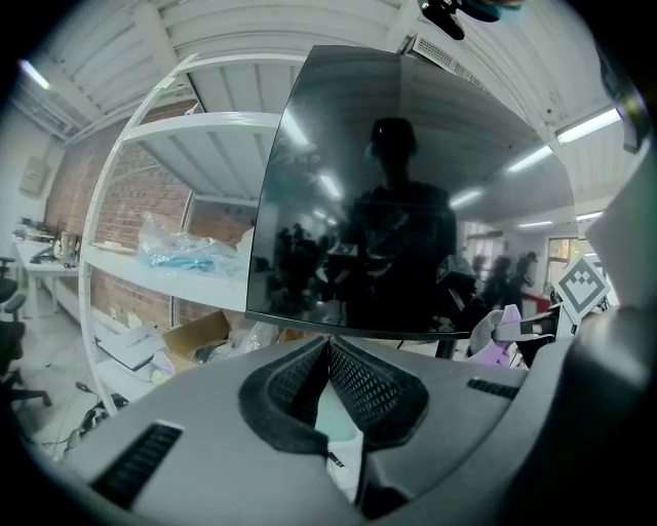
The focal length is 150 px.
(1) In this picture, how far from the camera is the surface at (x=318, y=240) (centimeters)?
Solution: 22.6 centimeters.
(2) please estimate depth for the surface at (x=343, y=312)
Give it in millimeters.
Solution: 214 millimeters.
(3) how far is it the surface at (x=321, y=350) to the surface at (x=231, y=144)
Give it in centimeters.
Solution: 62.0 centimeters.
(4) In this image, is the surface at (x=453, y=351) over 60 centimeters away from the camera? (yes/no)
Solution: No.
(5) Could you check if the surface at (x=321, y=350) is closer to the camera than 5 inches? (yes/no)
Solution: Yes.
